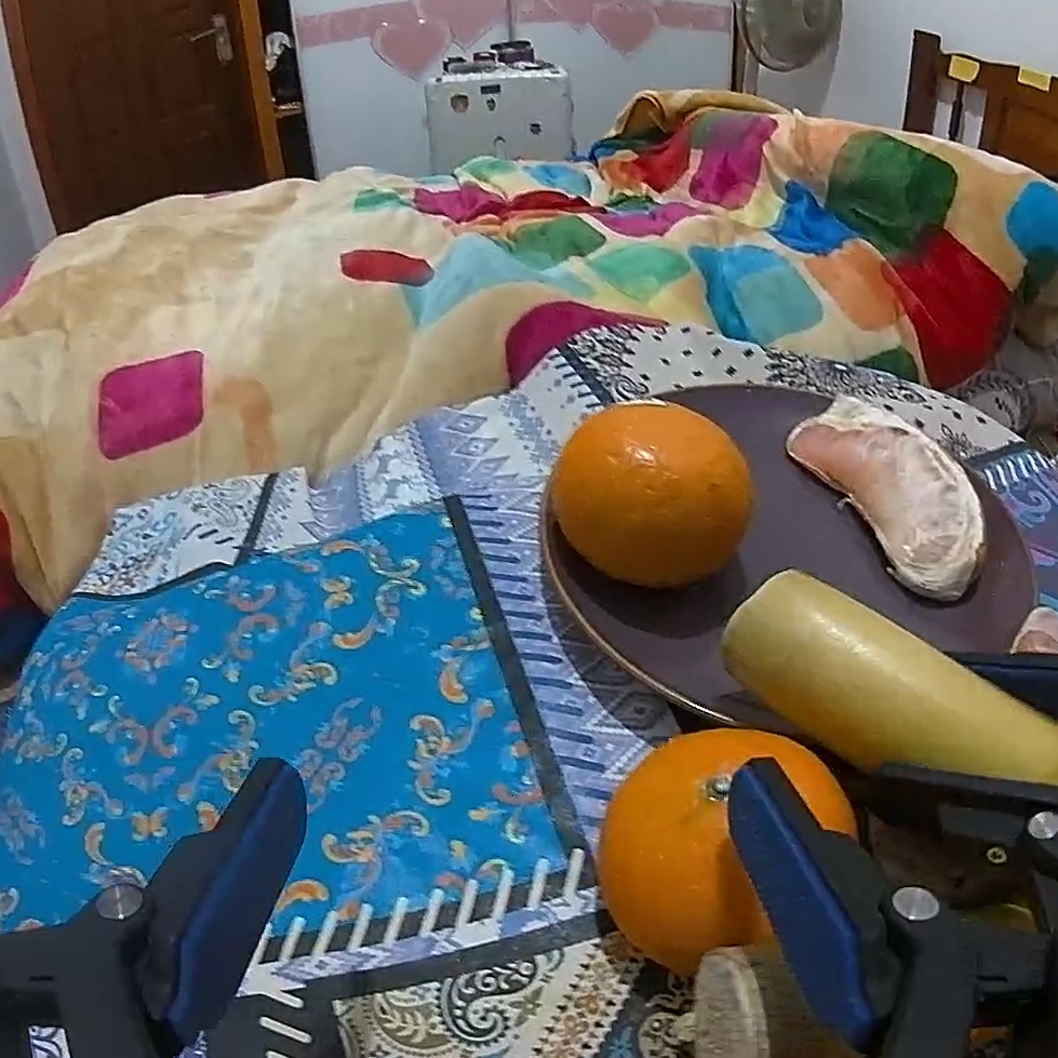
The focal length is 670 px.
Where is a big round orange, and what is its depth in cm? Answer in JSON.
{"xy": [652, 489], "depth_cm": 19.5}
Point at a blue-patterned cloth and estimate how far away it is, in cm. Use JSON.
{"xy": [357, 659], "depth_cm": 22.6}
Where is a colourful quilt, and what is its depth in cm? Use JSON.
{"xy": [177, 343], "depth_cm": 45.1}
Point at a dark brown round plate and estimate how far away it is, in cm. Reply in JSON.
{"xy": [664, 634], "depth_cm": 21.4}
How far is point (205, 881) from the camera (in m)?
0.075
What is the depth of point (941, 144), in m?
0.487
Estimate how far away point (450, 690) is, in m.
0.216
